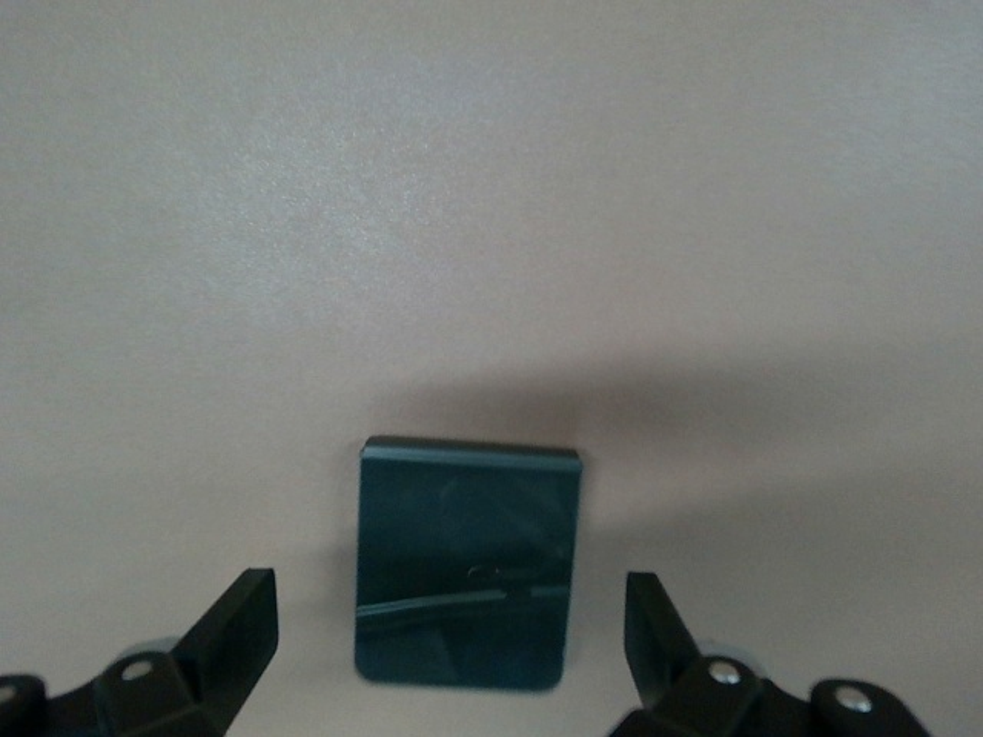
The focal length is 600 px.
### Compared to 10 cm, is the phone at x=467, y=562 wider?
No.

